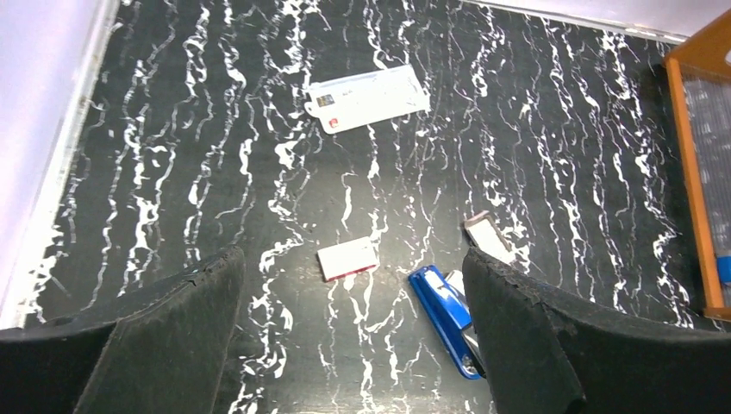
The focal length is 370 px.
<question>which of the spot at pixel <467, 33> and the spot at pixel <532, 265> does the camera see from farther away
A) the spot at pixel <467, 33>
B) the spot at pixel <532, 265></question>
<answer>A</answer>
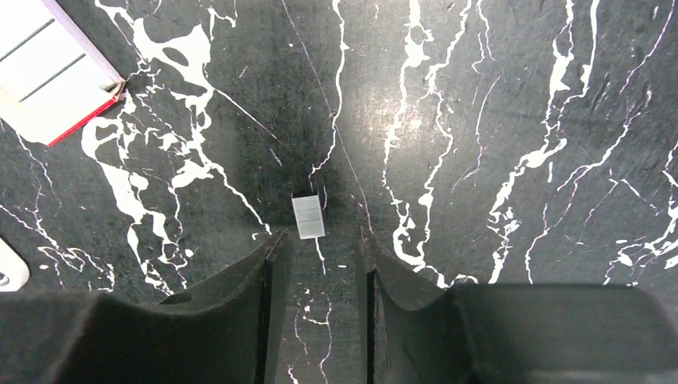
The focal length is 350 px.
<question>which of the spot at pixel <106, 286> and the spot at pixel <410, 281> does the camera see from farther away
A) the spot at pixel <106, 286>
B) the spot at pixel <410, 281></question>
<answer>A</answer>
